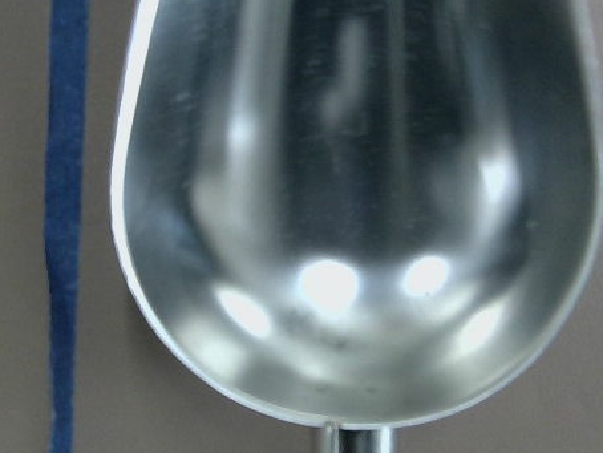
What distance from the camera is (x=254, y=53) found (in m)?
0.138

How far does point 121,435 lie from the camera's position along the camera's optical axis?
0.173 metres

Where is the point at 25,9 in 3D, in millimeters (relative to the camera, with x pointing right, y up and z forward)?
(-70, 55, 158)

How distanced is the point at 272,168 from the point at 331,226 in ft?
0.060

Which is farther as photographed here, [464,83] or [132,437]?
[132,437]

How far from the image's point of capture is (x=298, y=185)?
0.450ft

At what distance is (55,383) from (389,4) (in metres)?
0.133

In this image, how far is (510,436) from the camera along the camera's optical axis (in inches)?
6.93

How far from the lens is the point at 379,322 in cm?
13.3

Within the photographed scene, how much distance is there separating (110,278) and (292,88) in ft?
0.241

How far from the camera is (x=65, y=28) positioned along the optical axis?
0.159m

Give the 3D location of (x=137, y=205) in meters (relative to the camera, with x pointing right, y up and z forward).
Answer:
(-0.036, 0.005, 0.135)

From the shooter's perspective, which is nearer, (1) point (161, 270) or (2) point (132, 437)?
(1) point (161, 270)

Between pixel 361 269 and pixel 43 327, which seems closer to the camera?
pixel 361 269

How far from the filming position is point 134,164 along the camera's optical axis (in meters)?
0.136

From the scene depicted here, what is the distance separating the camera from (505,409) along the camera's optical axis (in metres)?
0.175

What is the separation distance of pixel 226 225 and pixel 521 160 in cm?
7.1

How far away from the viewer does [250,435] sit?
0.572 feet

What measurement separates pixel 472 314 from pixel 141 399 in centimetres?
9.5

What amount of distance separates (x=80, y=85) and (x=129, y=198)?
0.145 feet

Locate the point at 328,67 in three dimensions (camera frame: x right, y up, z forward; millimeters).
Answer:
(6, 36, 139)
